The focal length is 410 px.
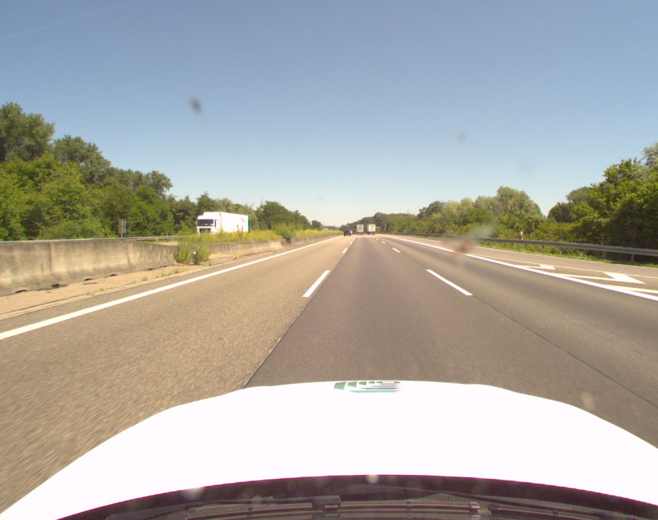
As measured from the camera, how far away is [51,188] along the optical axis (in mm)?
42797

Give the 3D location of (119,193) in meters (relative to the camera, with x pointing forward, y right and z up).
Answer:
(53.88, -26.18, 8.51)

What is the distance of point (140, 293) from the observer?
34.3 feet

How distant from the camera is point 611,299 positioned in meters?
8.23

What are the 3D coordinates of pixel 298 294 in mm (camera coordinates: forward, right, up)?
(9760, -663, -771)

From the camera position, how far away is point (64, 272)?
12.0 m

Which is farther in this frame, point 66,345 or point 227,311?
point 227,311

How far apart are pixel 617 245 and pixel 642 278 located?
518 inches

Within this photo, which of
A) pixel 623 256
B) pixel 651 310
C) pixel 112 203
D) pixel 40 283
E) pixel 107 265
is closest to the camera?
pixel 651 310

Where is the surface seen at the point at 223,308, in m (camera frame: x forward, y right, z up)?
(8.24, -1.99, -0.90)

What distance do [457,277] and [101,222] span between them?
52.5 meters

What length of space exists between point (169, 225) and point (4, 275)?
66.7 meters

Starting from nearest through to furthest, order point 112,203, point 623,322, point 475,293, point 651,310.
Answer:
point 623,322
point 651,310
point 475,293
point 112,203

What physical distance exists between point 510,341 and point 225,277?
10298 mm

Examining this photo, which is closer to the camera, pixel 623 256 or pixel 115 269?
pixel 115 269

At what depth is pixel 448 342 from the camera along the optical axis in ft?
18.1

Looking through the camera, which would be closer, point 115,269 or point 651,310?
point 651,310

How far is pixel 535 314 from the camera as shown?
6982mm

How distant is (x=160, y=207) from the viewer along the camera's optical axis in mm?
73741

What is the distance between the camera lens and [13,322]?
753 cm

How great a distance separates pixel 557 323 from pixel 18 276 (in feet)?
38.6

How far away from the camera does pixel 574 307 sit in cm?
746

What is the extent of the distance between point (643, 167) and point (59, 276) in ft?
97.5
